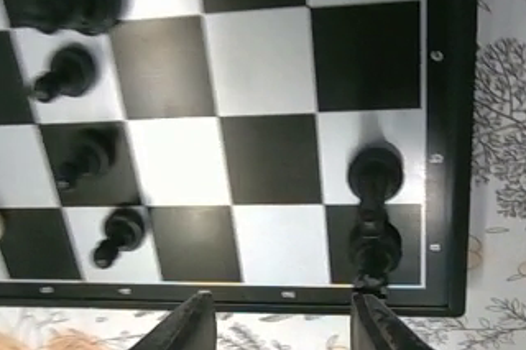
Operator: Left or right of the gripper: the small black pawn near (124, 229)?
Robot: left
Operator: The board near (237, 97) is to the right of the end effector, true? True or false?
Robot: false
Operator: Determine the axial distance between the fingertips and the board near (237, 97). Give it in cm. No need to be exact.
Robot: about 8 cm
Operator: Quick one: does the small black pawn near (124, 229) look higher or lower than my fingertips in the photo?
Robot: higher
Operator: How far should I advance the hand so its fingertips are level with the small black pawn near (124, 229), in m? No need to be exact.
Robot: about 0.06 m
